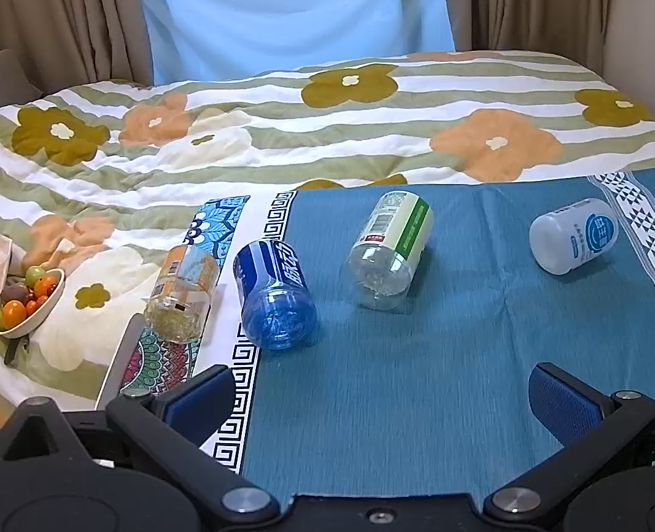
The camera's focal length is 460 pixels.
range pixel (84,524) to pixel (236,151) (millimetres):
1086
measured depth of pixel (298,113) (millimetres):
1140
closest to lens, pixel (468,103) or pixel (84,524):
pixel (84,524)
